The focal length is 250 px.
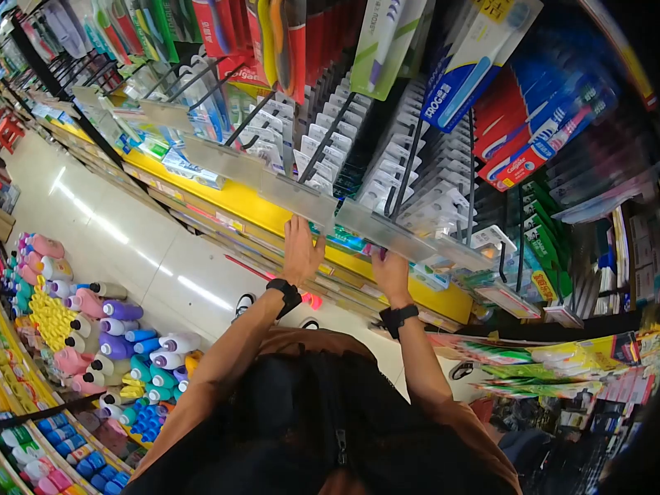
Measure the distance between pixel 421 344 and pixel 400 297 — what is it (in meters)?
0.10

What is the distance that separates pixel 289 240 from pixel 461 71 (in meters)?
0.43

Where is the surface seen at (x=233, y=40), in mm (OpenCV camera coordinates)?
(-106, -250, 212)

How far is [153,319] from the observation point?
116.7cm

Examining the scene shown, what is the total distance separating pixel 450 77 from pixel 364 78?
0.09 meters

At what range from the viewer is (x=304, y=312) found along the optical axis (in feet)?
4.27

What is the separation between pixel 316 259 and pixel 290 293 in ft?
0.28

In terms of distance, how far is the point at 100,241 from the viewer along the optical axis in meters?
1.08

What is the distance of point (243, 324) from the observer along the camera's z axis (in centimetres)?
36.7

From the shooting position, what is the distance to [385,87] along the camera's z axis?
211mm

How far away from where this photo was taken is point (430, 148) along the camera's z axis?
40.8cm

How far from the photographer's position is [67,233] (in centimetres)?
103.5

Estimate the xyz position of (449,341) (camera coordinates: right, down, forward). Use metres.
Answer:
(0.375, 0.285, 0.679)

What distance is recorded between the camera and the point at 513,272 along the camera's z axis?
409 mm

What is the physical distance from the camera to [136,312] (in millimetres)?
1080

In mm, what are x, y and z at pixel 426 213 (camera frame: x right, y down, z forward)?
(153, -51, 376)
